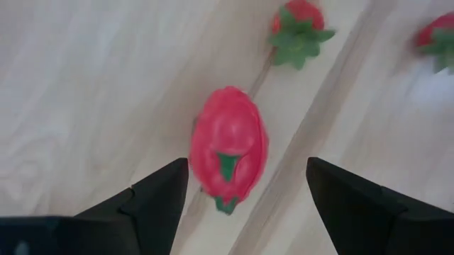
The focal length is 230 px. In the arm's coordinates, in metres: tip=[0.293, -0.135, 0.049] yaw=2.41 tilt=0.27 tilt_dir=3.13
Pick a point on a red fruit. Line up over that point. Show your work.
Red fruit: pixel (228, 144)
Going straight down, the gripper lands at: (244, 163)
Error right in the picture ~ -0.009 m
Error up in the picture ~ 0.011 m
Picture right, in the arm's axes = (cos(yaw), sin(yaw)) = (cos(2.41), sin(2.41)) = (-0.744, 0.668)
Picture up, in the arm's axes = (-sin(yaw), cos(yaw)) = (-0.668, -0.744)
Move = error right * picture right + error up * picture up = -0.009 * (-0.744, 0.668) + 0.011 * (-0.668, -0.744) = (-0.001, -0.014) m
Goal = tip + move = (0.293, -0.135) + (-0.001, -0.014) = (0.292, -0.149) m
Length of the move = sqrt((-0.001)**2 + (-0.014)**2) = 0.014 m
Lined up before moving (within 0.02 m)? 0.014 < 0.02, so yes
